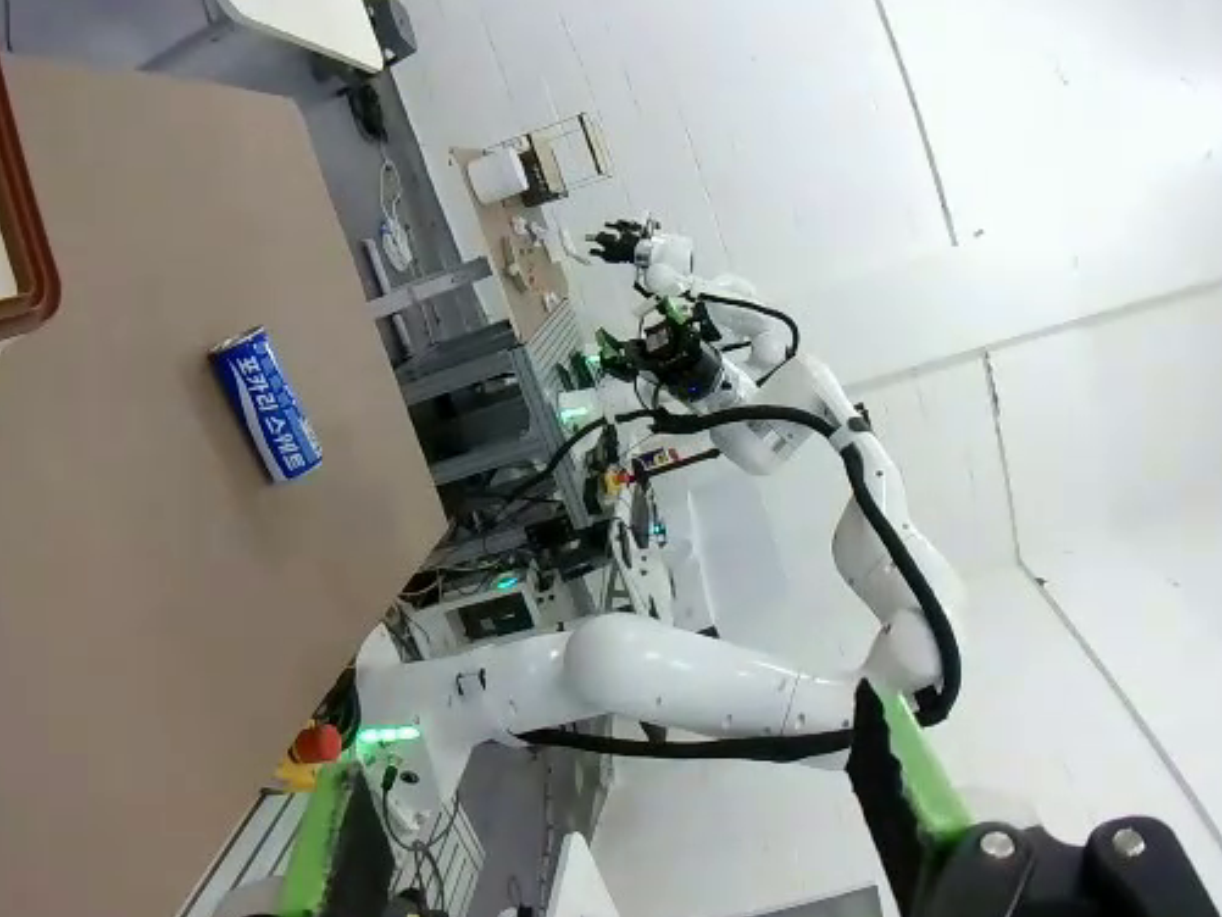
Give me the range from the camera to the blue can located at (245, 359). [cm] 71.2 centimeters
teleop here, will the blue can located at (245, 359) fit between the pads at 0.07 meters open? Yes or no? Yes
